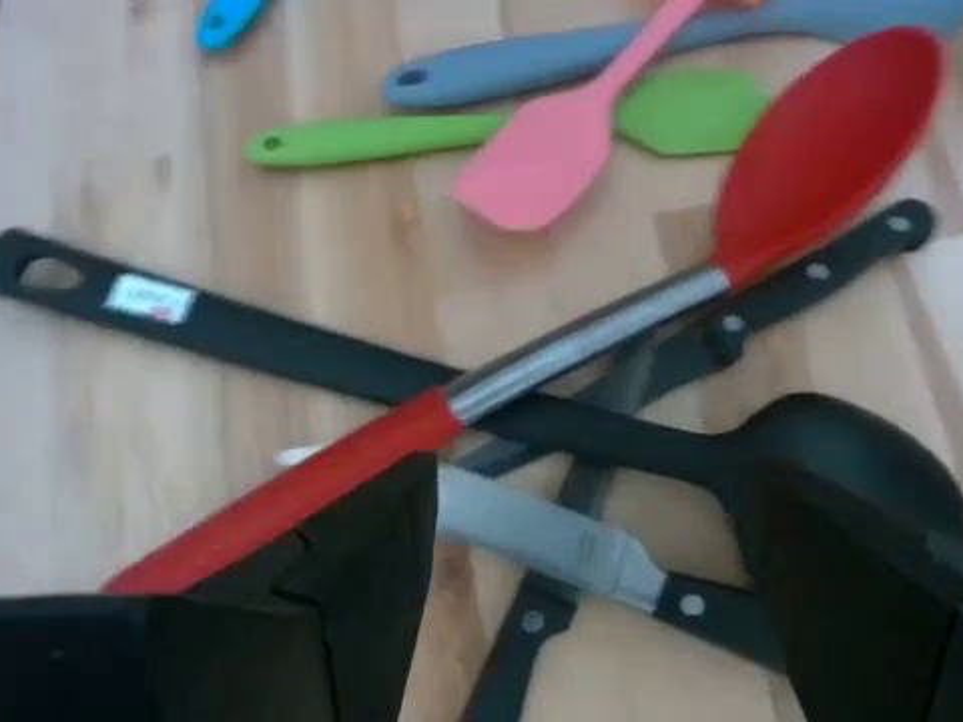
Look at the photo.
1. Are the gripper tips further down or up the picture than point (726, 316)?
Down.
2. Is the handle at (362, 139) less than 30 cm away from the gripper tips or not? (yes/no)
Yes.
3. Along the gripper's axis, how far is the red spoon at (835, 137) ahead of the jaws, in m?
Around 0.157 m.
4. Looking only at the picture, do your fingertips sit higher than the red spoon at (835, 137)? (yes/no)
No.
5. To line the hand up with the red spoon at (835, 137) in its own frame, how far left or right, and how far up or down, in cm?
Right: 10.1 cm; up: 5.4 cm.
